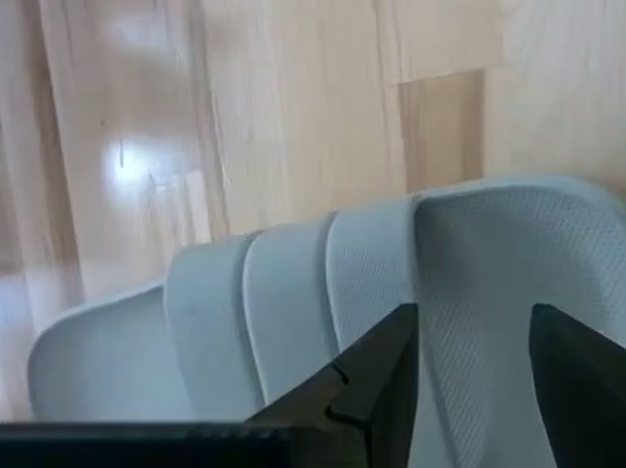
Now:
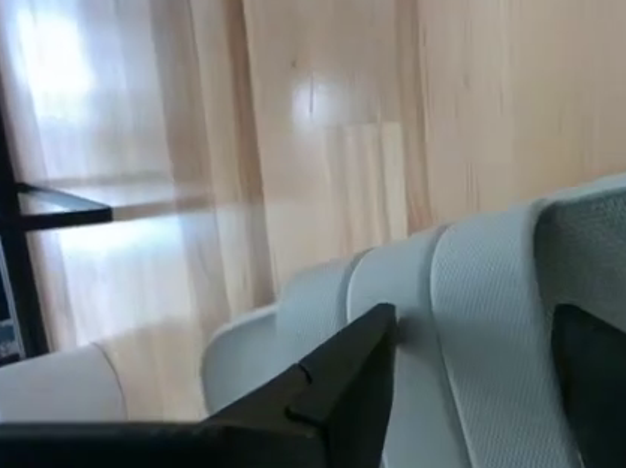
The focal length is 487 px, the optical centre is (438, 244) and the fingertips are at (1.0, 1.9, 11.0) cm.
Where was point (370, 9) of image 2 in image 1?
[172, 78]
